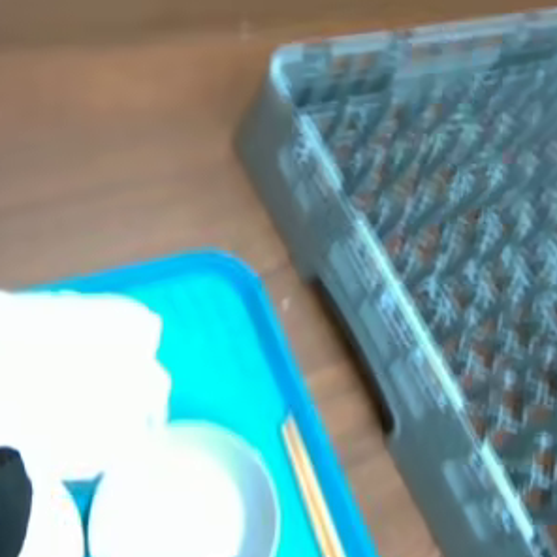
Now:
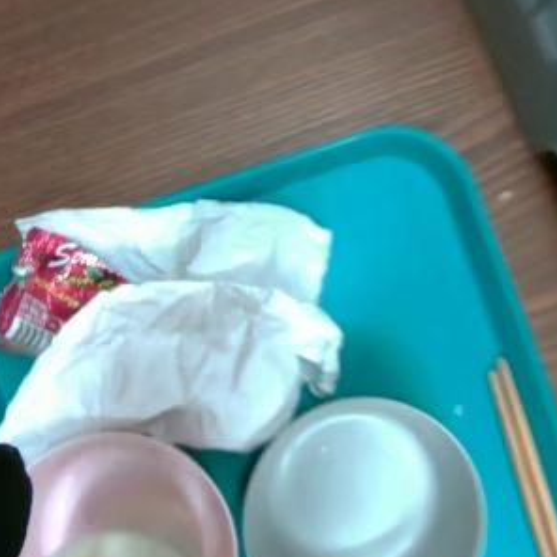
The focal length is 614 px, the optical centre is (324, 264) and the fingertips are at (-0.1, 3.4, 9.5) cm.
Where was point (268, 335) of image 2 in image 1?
[113, 381]
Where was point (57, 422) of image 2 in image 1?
out of view
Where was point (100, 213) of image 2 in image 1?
out of view
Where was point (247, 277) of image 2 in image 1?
[97, 342]
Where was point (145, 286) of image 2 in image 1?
[14, 346]
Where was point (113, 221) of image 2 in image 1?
out of view
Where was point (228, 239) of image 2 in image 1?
[82, 316]
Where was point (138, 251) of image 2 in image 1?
[9, 324]
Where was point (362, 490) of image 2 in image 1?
[188, 518]
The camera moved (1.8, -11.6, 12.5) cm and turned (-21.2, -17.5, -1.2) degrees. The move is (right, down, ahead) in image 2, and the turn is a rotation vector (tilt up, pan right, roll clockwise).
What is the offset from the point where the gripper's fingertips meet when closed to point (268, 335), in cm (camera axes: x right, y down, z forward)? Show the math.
Same point in image 1: (113, 381)
Lens distortion: small
Without the rotation = (113, 381) rotated by (21.2, 17.5, 1.2) degrees = (310, 147)
Parallax in y = 147 - 335 = -188 px
Pixels from centre = 147 - 264 = -117 px
Depth = (focal length × move down - pixels from centre × move ahead) / parallax = (614 × (-11.6) - (-117) × 12.5) / (-188) = (-7122.4 - (-1462.5)) / (-188) = -5659.9 / (-188) = 30.1 cm
Right of the camera = (x - centre x) × depth / focal length = (268 - 324) × 30.1 / 614 = -2.7 cm
Down from the camera = (y - centre y) × depth / focal length = (335 - 264) × 30.1 / 614 = 3.5 cm
Offset = (right, down, depth) - fingertips = (-2.7, 3.5, 30.1) - (-0.1, 3.4, 9.5) = (-2.6, 0.1, 20.6) cm
Between the fingers? no
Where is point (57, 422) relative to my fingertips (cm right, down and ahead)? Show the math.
Same point in image 1: out of view, so can't triangulate
Depth ≈ 29.3 cm
Right of the camera ≈ -12.9 cm
Down from the camera ≈ 7.6 cm
Offset = (right, down, depth) - fingertips = (-12.9, 7.6, 29.3) - (-0.1, 3.4, 9.5) = (-12.8, 4.2, 19.8) cm
Between the fingers? no
